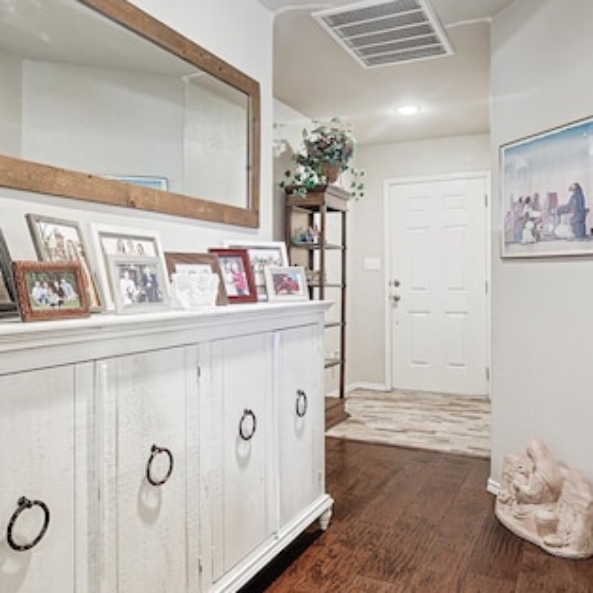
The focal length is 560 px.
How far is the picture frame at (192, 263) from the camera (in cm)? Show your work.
Opposite edges: (164, 255), (226, 290)
Actual span: about 25.1 cm
Span in pixels = sqrt((226 - 164)^2 + (290 - 255)^2) = 71 px
Distance = focal length * actual span / span in pixels = 560 * 25.1 / 71 = 198.0 cm
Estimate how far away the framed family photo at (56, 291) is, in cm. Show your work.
Opposite edges: (16, 291), (88, 291)
Actual span: about 16.9 cm
Span in pixels = 88 - 16 = 72 px
Distance = focal length * actual span / span in pixels = 560 * 16.9 / 72 = 131.4 cm
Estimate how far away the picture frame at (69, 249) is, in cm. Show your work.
Opposite edges: (27, 214), (99, 311)
Actual span: about 34.1 cm
Span in pixels = sqrt((99 - 27)^2 + (311 - 214)^2) = 121 px
Distance = focal length * actual span / span in pixels = 560 * 34.1 / 121 = 157.8 cm
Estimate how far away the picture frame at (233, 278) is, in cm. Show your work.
Opposite edges: (226, 247), (248, 302)
Actual span: about 23.7 cm
Span in pixels = sqrt((248 - 226)^2 + (302 - 247)^2) = 59 px
Distance = focal length * actual span / span in pixels = 560 * 23.7 / 59 = 224.9 cm
